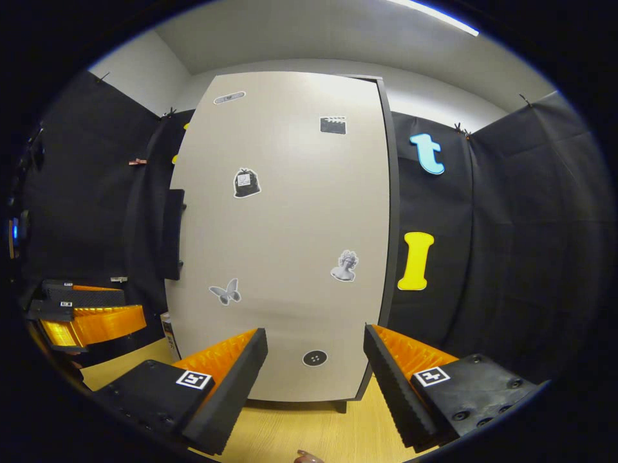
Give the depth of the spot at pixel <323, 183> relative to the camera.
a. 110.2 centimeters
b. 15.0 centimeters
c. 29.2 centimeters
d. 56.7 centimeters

c

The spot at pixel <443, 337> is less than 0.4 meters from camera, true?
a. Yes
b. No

b

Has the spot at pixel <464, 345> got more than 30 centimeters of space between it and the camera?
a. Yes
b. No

a

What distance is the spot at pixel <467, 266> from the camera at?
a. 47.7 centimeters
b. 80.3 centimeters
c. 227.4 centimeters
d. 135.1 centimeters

b

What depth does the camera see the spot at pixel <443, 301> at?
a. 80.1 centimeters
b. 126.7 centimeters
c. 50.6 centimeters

a

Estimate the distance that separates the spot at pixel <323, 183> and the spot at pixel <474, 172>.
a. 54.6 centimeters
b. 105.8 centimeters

b

